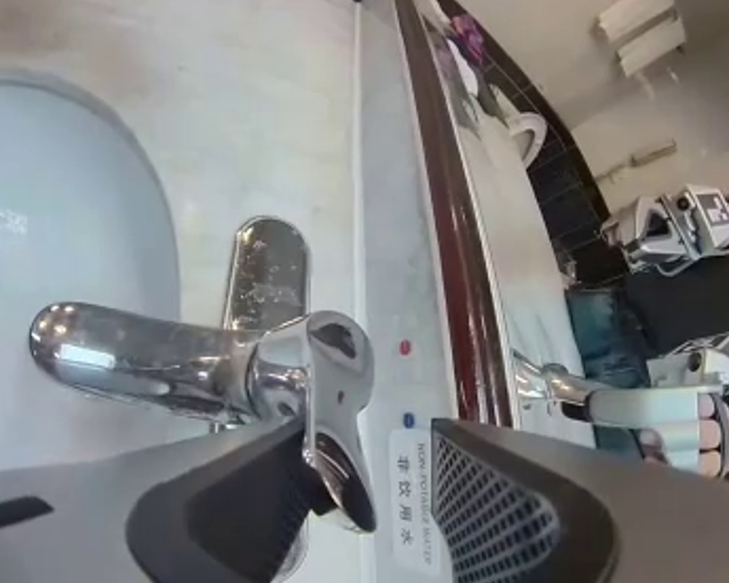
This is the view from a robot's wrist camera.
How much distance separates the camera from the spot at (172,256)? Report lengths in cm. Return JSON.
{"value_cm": 21.7}
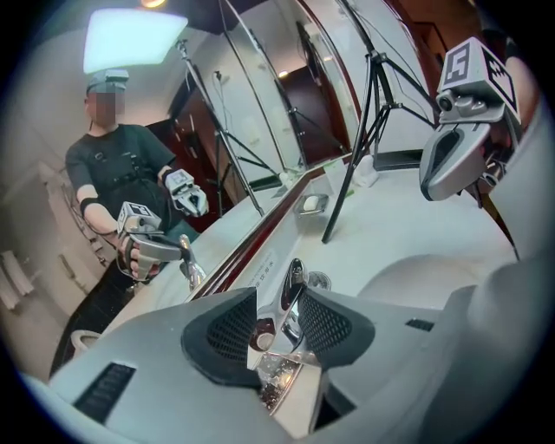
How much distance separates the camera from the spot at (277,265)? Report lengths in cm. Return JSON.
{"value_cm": 28.7}
